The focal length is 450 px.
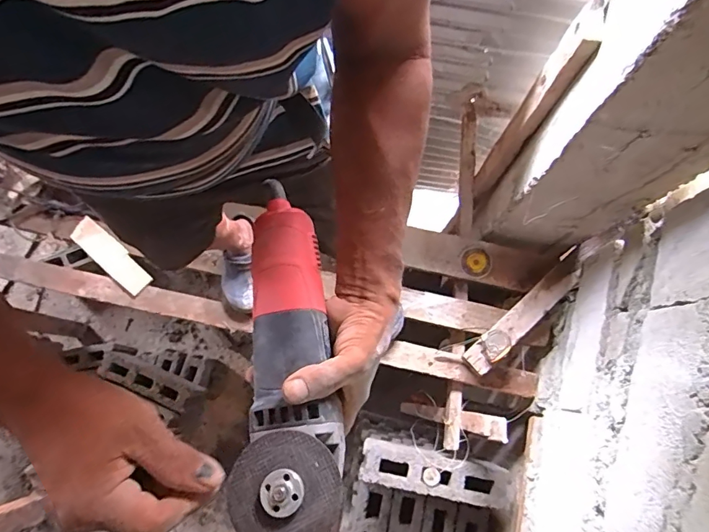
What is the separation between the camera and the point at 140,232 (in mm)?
748

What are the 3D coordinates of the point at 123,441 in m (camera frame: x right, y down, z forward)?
(-0.138, 0.105, 0.270)

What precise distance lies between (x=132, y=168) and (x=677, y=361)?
2.638 ft

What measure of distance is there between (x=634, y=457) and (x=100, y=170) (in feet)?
2.905

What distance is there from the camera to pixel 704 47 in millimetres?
564

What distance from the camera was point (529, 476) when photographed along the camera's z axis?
1.088m

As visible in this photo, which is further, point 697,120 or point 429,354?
point 429,354

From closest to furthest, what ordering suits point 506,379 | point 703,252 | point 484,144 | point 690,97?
point 690,97 → point 703,252 → point 506,379 → point 484,144

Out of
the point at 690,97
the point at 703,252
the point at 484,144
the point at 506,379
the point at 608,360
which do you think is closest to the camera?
the point at 690,97

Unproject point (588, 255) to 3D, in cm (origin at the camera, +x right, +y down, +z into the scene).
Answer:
(62.6, -2.6, 118.2)

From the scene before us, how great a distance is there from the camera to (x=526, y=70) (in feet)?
4.000

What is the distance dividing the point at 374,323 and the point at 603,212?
0.833 m

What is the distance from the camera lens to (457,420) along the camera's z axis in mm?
1195

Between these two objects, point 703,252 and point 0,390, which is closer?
point 0,390

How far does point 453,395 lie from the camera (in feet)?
3.967

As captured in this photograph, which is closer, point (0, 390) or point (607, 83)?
point (0, 390)

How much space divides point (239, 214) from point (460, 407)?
2.624ft

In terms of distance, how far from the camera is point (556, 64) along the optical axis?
0.809 meters

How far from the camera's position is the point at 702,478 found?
56.9cm

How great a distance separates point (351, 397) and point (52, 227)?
1.305 meters

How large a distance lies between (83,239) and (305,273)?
3.802ft

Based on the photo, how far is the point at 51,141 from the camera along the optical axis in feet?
1.059

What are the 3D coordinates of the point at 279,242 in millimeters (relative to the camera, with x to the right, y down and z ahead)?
(-67, -20, 410)
